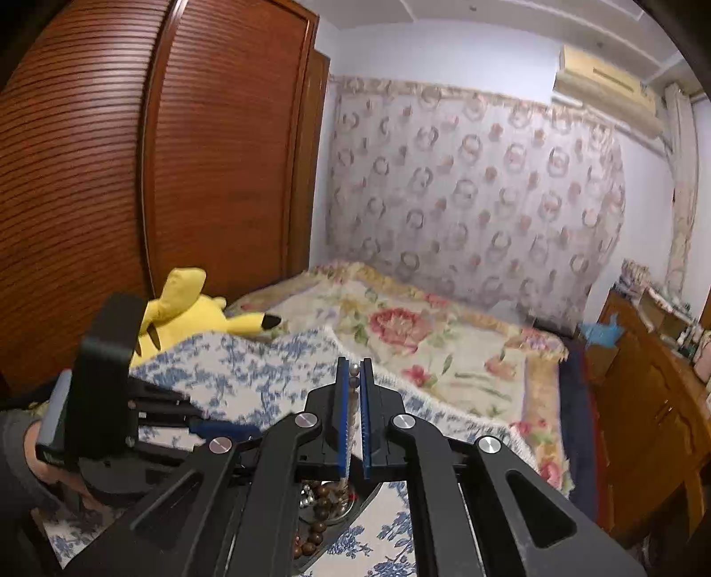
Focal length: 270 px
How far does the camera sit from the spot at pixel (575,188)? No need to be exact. 127 cm or so.
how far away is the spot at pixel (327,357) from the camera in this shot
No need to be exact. 78 cm, roughly.
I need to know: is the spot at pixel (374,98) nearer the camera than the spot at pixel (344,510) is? no
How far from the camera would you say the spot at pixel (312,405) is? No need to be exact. Roughly 9 cm.
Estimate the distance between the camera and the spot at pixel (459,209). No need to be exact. Somewhere near 176 cm.
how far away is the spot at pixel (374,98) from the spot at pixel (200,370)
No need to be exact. I get 215 cm.
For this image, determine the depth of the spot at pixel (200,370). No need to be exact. Roughly 39 cm.
